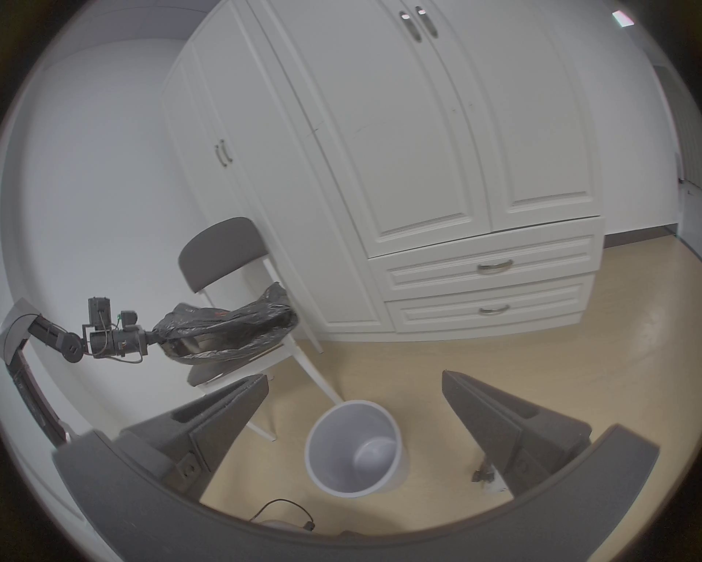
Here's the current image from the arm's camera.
In terms of distance to the camera, between the point at (345,294) and the point at (374,144) the larger belongs to the point at (345,294).
The distance between the camera and the point at (307,314) comes out to 38.0 inches.
The point at (308,351) sits 41.2 inches from the camera.
The range from the camera to the point at (504,256) is 18.2 inches.
The distance from the point at (345,294) to the point at (504,256) is 23.1 inches.
The distance between the lens and the point at (352,433) is 18.4 inches.
